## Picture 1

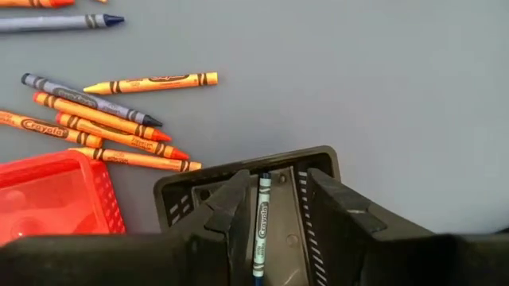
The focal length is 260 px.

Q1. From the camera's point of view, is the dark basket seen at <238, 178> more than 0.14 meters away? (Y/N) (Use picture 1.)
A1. N

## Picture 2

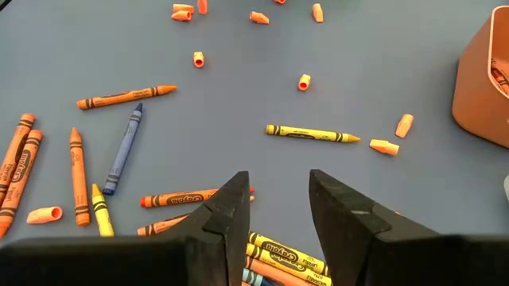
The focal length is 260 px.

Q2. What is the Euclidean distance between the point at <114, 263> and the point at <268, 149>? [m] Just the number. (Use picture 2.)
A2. 0.210

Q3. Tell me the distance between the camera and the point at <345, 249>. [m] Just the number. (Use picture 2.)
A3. 0.072

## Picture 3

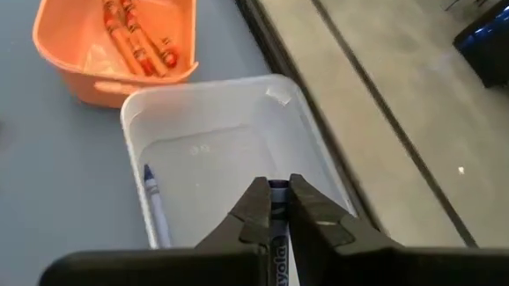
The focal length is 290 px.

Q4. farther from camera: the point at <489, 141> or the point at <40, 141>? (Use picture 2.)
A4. point at <489, 141>

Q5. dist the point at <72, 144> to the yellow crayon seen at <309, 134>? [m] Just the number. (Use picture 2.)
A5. 0.211

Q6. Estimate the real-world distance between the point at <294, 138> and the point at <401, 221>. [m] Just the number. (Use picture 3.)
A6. 1.302

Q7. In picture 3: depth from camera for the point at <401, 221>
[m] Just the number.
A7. 1.305

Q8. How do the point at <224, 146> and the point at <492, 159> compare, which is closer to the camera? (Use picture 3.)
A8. point at <224, 146>

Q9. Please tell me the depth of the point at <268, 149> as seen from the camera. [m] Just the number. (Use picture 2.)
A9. 0.242

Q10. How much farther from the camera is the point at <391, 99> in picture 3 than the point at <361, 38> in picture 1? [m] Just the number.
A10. 1.446

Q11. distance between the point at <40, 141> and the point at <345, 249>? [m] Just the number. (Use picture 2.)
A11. 0.264

